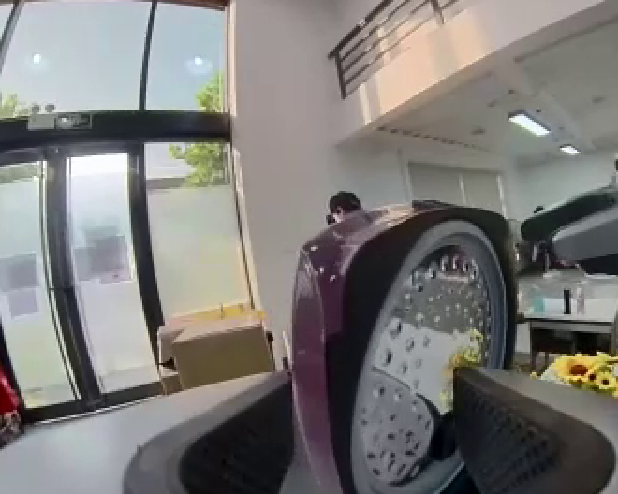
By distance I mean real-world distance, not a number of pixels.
Input: how far is it point column 392, row 17 to point column 478, row 60
Round it.
Output: My estimate is 142 cm.
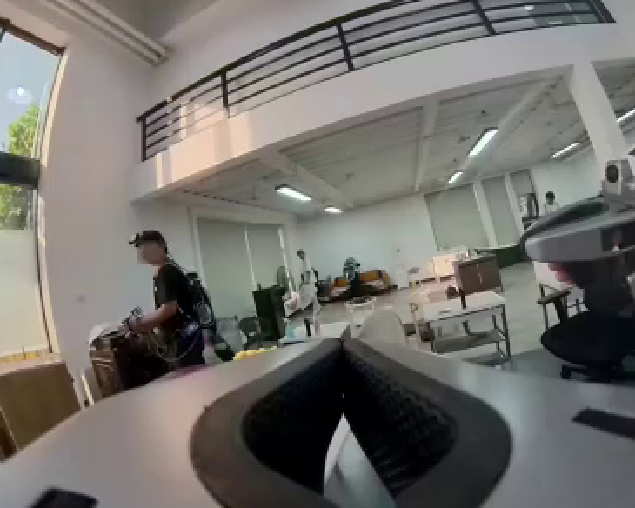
Input: how far is it point column 435, row 2 to point column 233, row 275
Round it.
Output: My estimate is 545 cm.
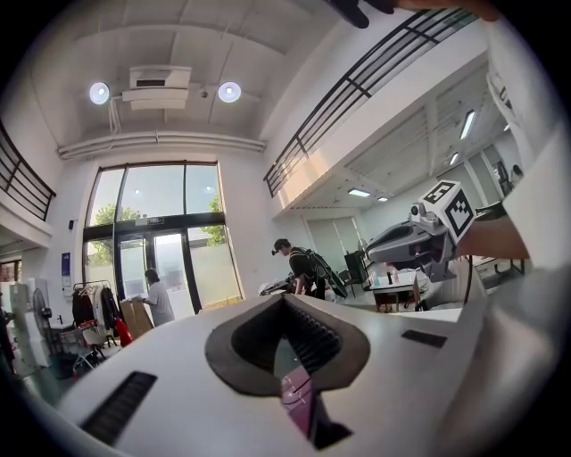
Input: how far is it point column 266, row 137 to point column 245, row 270
Round it.
Output: My estimate is 387 cm.
